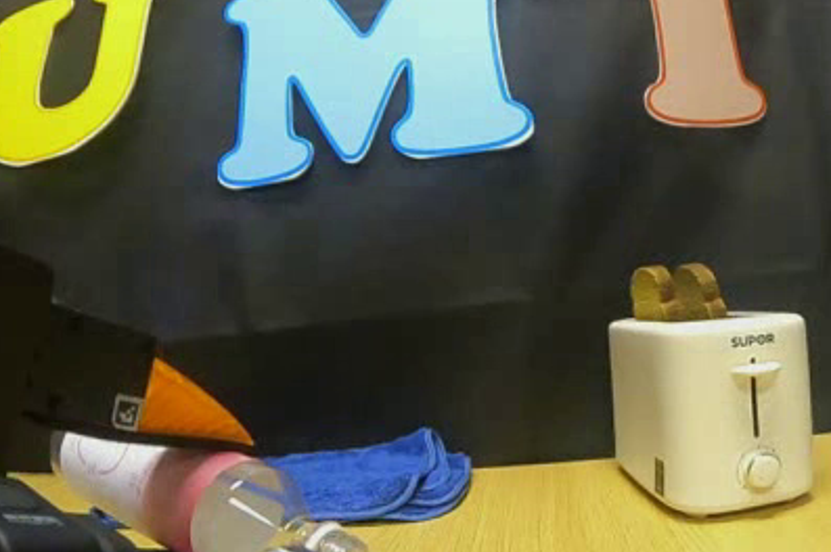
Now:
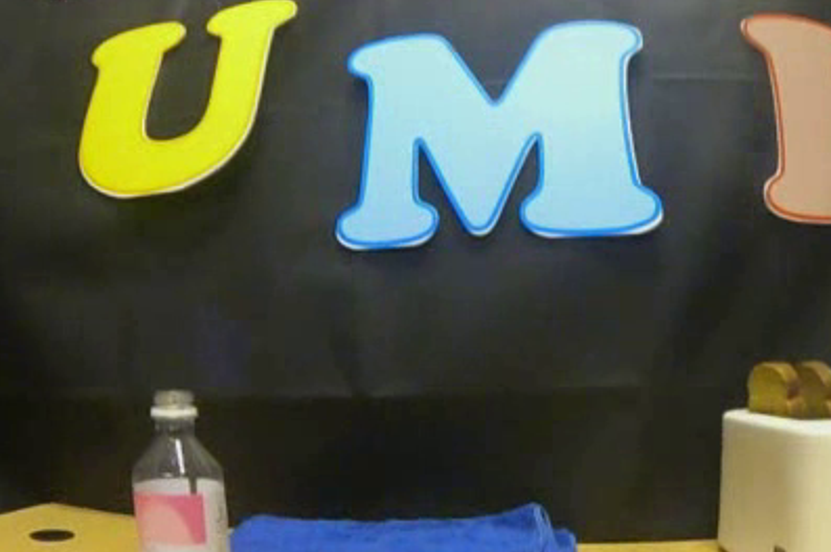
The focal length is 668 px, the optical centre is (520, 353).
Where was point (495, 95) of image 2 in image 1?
[364, 27]
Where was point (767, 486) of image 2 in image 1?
[645, 395]
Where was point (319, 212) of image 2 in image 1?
[201, 157]
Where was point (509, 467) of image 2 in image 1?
[405, 393]
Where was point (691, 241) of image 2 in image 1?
[572, 154]
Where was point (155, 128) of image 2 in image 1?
[48, 97]
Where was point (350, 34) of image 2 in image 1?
out of view
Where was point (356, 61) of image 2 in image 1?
[233, 11]
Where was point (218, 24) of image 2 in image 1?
out of view
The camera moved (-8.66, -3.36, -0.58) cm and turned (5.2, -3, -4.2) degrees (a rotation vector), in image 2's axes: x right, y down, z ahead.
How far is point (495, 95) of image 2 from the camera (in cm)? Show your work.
Same point in image 1: (364, 27)
Lens distortion: too large to triangulate
Depth ≈ 76.0 cm
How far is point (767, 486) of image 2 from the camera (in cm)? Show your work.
Same point in image 1: (645, 395)
Lens distortion: too large to triangulate
Depth ≈ 54.6 cm
